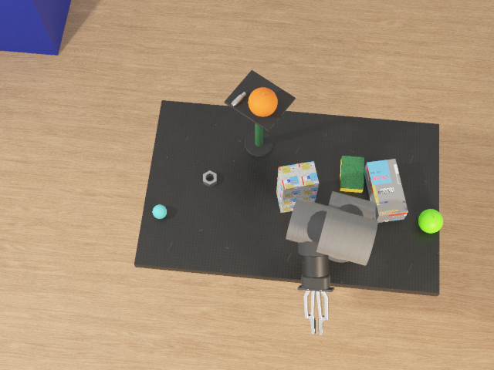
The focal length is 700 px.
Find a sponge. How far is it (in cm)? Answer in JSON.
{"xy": [352, 173], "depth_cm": 199.5}
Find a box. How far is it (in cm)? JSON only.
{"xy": [296, 184], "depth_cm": 182.2}
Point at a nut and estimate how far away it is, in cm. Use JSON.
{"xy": [208, 175], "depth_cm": 201.6}
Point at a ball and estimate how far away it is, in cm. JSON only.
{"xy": [159, 211], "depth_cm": 194.5}
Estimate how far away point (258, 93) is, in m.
1.75
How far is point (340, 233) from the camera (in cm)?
153.4
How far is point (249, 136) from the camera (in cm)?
206.7
